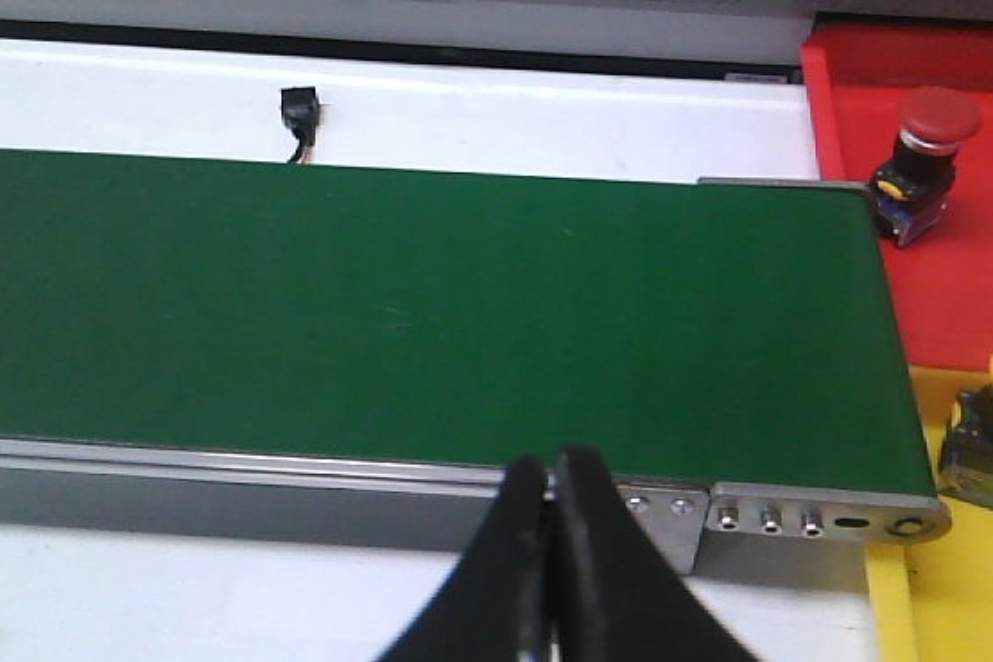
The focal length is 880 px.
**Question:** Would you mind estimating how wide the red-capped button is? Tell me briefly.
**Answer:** 3.6 centimetres, roughly.

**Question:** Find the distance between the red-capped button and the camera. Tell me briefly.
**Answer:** Its depth is about 41.5 centimetres.

